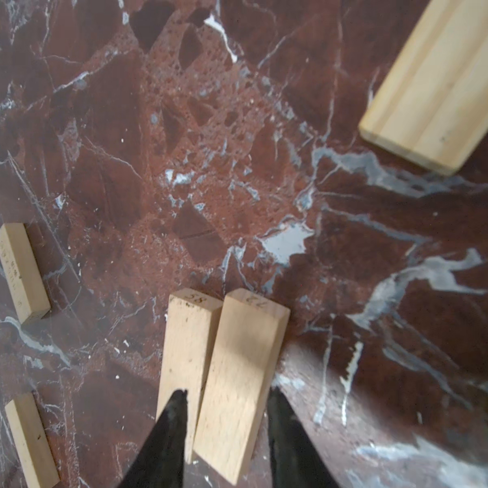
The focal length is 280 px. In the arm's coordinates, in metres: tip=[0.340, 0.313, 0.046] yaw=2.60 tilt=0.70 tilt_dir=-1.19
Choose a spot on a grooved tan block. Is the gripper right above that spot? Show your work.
Grooved tan block: at (194, 309)
Where the gripper would land: (248, 376)
Gap right in the picture ≈ -0.027 m
Gap up in the picture ≈ 0.022 m
Picture right, in the arm's axes = (cos(yaw), sin(yaw)) = (cos(2.60), sin(2.60)) = (-0.857, 0.516)
Picture up, in the arm's axes = (-sin(yaw), cos(yaw)) = (-0.516, -0.857)
Move = gap right × picture right + gap up × picture up = -0.027 × (-0.857, 0.516) + 0.022 × (-0.516, -0.857) = (0.012, -0.033) m
New position = tip + move = (0.340, 0.313) + (0.012, -0.033) = (0.352, 0.280) m
Length of the move = √(0.012² + (-0.033)²) = 0.035 m
Lined up (within 0.02 m)? 0.035 ≥ 0.02, so no
